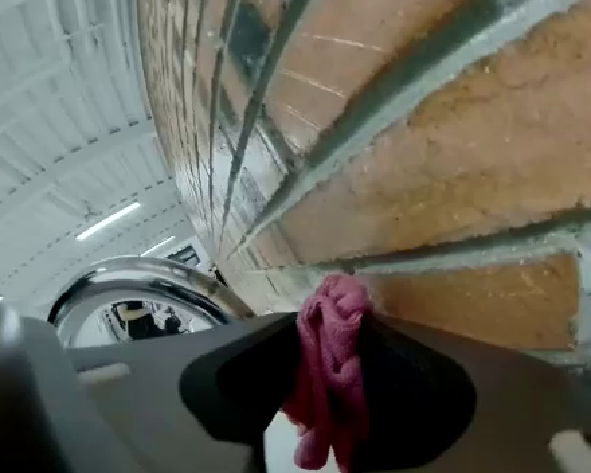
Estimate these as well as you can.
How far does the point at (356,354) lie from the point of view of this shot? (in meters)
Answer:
0.090
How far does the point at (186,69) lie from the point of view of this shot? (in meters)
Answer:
0.204
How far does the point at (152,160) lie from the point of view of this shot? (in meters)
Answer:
2.702
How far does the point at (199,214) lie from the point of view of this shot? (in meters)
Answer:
0.984
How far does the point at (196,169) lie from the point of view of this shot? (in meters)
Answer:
0.442
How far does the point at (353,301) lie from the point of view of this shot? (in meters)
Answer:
0.098
